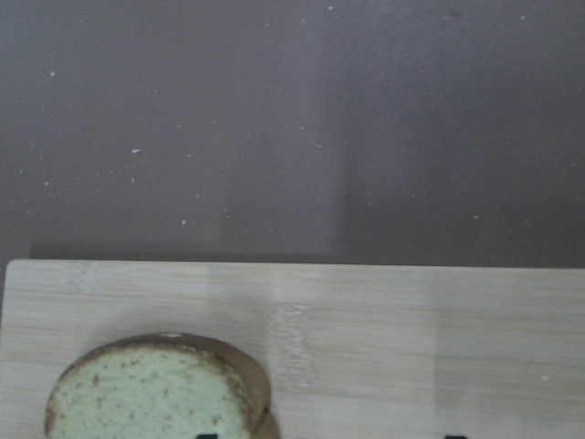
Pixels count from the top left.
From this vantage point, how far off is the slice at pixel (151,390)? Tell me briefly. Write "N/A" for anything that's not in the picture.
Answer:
That's 18.2 cm.
